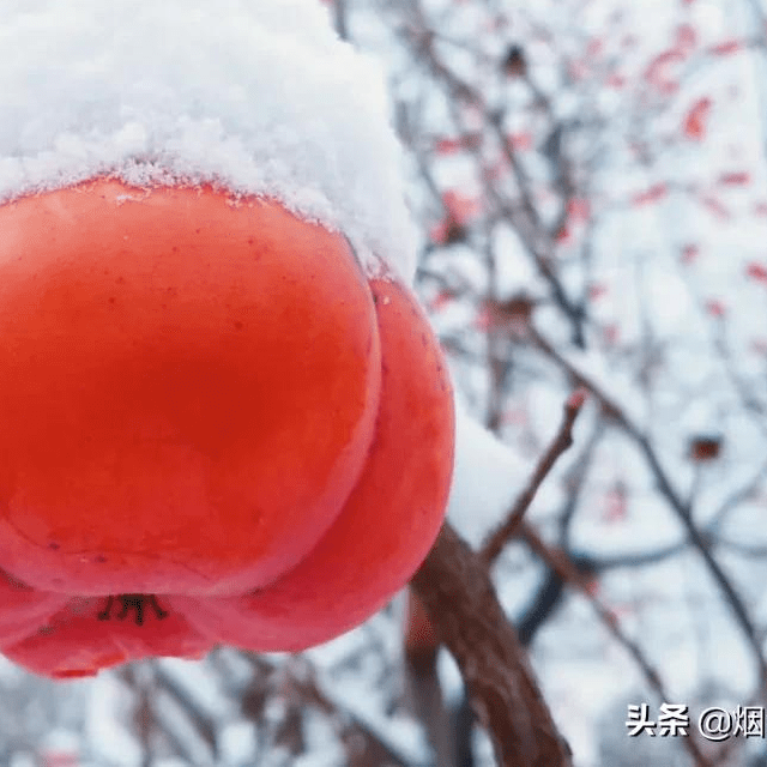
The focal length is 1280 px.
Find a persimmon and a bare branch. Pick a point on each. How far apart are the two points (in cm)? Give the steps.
Persimmon: pixel (130, 432), depth ≈ 13.1 cm
Bare branch: pixel (535, 479), depth ≈ 19.6 cm
Difference in the image plane ≈ 5.5 cm
Depth difference = 19.6 - 13.1 = 6.5 cm
Distance = √(difference in the image plane² + depth difference²) = √(5.5² + 6.5²) = 8.5 cm
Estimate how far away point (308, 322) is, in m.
0.139
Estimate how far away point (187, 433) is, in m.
0.132
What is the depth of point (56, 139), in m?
0.145
